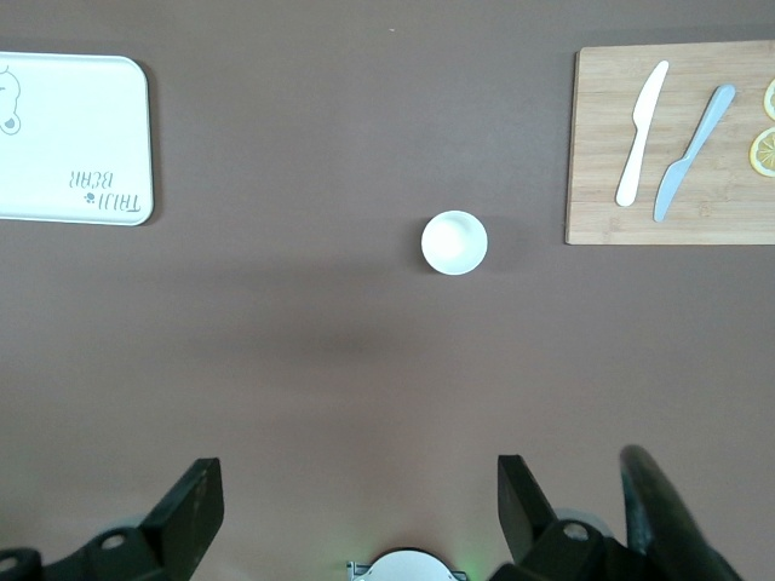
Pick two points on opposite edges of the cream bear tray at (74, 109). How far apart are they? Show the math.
Real size ≈ 22.1 cm
Opposite edges: (76, 56), (76, 222)
Apparent size = 222 − 56 = 166 px
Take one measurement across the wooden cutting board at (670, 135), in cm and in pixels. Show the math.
Real size ≈ 23.8 cm
Opposite edges: (670, 45), (670, 243)
Apparent size = 243 − 45 = 198 px
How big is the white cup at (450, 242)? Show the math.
Real size ≈ 7.9 cm
Opposite edges: (422, 242), (487, 242)
Apparent size = 487 − 422 = 65 px
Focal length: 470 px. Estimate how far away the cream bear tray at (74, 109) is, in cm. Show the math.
Distance = focal length × real size ÷ apparent size = 470 × 22.1 ÷ 166 = 62.6 cm
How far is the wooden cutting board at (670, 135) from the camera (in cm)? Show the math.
Distance = focal length × real size ÷ apparent size = 470 × 23.8 ÷ 198 = 56.5 cm
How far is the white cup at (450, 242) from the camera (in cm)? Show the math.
Distance = focal length × real size ÷ apparent size = 470 × 7.9 ÷ 65 = 57.1 cm
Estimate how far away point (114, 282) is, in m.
0.68
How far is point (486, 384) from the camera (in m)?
0.67
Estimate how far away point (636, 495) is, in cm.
11.4
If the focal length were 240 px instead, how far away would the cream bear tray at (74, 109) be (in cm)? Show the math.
Distance = focal length × real size ÷ apparent size = 240 × 22.1 ÷ 166 = 32.0 cm
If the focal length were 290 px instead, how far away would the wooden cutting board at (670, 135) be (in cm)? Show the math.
Distance = focal length × real size ÷ apparent size = 290 × 23.8 ÷ 198 = 34.9 cm
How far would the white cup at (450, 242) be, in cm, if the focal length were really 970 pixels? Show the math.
Distance = focal length × real size ÷ apparent size = 970 × 7.9 ÷ 65 = 117.9 cm
